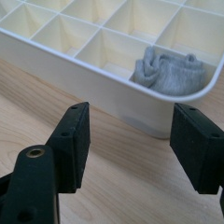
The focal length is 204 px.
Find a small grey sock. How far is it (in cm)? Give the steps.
Pixel: (171, 74)
Endpoints: (136, 66), (204, 79)
Apparent size = sqrt((204 - 136)^2 + (79 - 66)^2) = 69 px
Physical size ≈ 5.7 cm
Distance from the camera = focal length * physical size / apparent size = 204 * 5.7 / 69 = 16.9 cm
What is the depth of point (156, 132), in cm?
17.4
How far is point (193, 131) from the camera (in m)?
0.080
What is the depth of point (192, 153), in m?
0.081
